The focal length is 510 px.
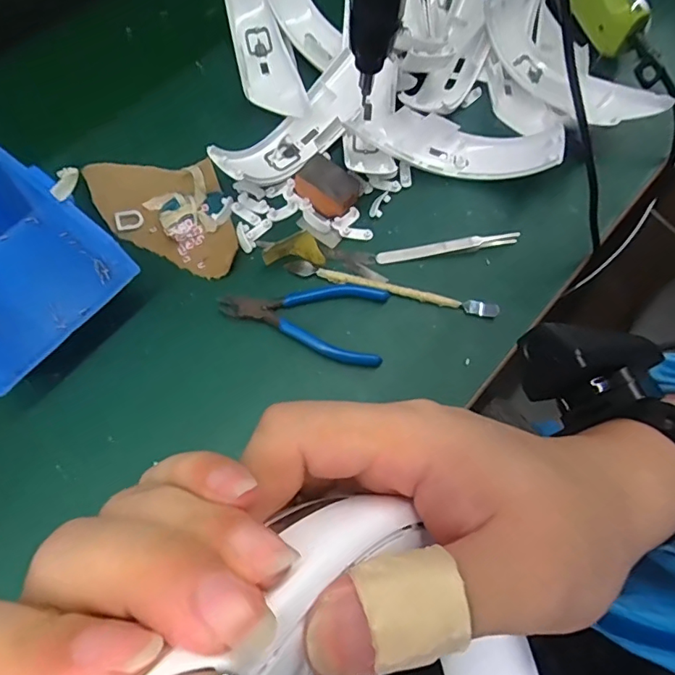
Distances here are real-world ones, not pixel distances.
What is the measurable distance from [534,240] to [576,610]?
0.327 metres

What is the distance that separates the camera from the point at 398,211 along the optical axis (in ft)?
1.379

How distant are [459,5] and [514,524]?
0.485 meters

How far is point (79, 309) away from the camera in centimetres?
37.4

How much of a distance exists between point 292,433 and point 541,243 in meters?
0.340

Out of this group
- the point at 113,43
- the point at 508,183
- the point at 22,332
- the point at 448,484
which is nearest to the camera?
the point at 448,484

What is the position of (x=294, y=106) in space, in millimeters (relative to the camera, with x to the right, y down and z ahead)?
(-36, -193, 426)

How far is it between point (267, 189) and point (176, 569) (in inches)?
14.14

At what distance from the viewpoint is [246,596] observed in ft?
0.342

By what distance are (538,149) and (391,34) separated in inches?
6.40

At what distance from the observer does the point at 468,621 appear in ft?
0.396

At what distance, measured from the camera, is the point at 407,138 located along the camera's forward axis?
438mm

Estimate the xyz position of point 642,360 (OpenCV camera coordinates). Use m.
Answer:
(0.143, 0.011, 0.241)

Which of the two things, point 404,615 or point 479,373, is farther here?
point 479,373

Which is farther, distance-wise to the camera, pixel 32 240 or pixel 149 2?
pixel 149 2

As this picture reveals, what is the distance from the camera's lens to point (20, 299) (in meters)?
0.374

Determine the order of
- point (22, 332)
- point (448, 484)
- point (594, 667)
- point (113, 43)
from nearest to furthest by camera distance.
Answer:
point (448, 484)
point (594, 667)
point (22, 332)
point (113, 43)

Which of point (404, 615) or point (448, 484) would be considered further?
point (448, 484)

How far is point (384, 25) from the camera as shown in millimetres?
308

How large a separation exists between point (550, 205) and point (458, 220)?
0.073m

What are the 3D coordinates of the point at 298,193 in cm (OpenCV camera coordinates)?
(-3.2, -11.9, 42.1)

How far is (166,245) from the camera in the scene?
0.401 meters

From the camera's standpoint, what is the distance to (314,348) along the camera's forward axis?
374mm
